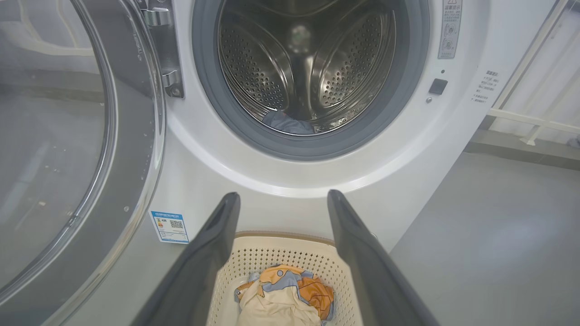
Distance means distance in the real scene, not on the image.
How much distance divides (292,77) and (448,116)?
0.415m

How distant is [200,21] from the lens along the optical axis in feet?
0.888

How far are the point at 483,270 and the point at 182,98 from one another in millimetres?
851

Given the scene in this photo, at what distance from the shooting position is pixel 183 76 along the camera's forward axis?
310 mm

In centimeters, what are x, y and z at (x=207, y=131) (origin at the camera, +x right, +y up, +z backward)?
(-13.4, 4.3, -36.1)

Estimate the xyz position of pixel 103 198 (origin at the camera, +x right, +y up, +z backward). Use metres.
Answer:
(-0.173, -0.039, -0.201)

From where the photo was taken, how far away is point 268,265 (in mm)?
489

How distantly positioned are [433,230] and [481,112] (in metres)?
0.503

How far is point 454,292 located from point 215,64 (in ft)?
2.377

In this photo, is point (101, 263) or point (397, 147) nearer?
point (101, 263)

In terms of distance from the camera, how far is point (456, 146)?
36.2 cm

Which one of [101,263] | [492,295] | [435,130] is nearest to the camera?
[101,263]

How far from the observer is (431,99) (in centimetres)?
33.2

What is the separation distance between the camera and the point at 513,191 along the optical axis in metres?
0.948

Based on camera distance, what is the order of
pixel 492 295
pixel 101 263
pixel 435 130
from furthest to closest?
pixel 492 295
pixel 435 130
pixel 101 263

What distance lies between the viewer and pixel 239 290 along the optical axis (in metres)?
0.460

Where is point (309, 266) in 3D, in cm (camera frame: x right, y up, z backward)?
(4.5, -24.4, -48.8)

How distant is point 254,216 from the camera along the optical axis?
456 millimetres

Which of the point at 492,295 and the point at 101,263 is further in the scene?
the point at 492,295

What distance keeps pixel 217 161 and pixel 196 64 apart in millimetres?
164

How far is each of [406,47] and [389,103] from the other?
7.9 centimetres

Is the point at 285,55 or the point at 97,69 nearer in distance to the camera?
the point at 97,69

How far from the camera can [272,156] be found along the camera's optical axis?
1.298 feet
